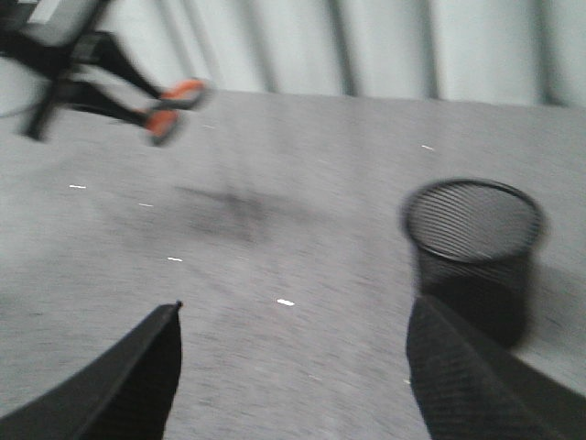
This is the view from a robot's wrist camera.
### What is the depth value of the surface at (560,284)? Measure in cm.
About 35.8 centimeters.

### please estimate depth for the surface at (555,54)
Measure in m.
About 0.583 meters.

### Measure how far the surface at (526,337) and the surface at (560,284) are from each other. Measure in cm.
About 6.3 centimeters.

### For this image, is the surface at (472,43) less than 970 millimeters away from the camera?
Yep.

